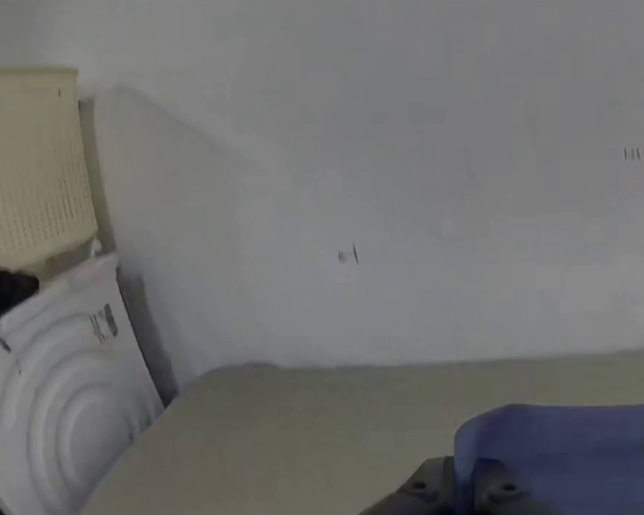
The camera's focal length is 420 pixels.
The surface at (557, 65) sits 70.0cm from the camera.
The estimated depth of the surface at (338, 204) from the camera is 92.8cm.
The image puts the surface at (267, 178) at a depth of 96.4cm.
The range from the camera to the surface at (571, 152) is 73.6cm.
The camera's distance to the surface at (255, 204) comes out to 99.3cm.
